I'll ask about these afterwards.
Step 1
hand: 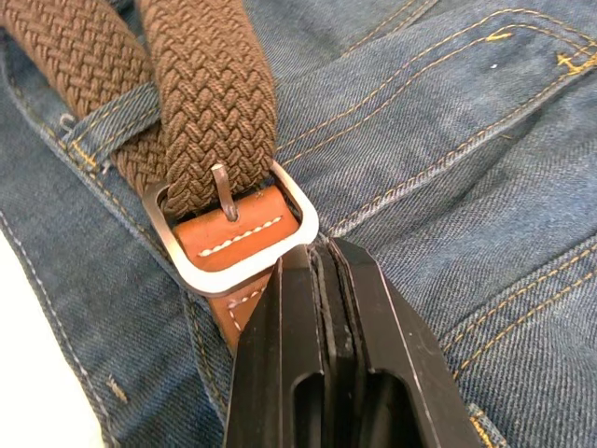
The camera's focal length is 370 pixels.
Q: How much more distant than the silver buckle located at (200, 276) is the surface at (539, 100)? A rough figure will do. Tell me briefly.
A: The surface at (539, 100) is 3 cm farther back.
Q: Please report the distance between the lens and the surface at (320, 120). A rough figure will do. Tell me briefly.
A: 12 cm or so.
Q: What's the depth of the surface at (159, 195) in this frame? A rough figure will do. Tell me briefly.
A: The camera is 10 cm from the surface at (159, 195).
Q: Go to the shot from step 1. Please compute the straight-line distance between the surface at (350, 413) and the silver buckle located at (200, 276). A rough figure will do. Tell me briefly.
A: Around 5 cm.
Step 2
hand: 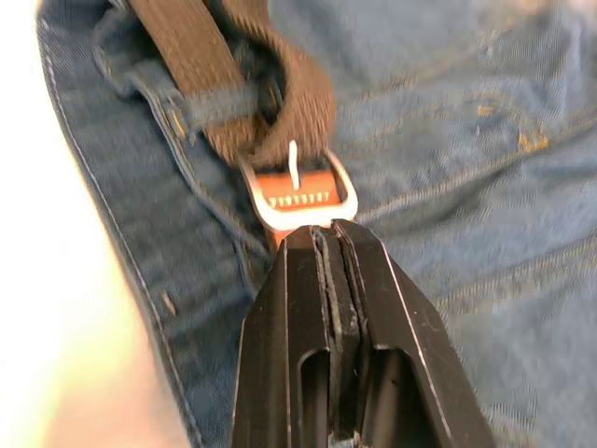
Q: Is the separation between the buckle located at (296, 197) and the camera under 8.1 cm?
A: no
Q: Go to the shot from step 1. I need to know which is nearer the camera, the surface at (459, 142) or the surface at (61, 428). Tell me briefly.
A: The surface at (61, 428) is in front.
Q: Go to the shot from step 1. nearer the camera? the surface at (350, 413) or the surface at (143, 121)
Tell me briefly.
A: The surface at (350, 413).
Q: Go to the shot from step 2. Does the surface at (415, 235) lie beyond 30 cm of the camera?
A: no
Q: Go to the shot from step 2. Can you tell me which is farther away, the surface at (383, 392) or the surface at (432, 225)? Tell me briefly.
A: The surface at (432, 225).
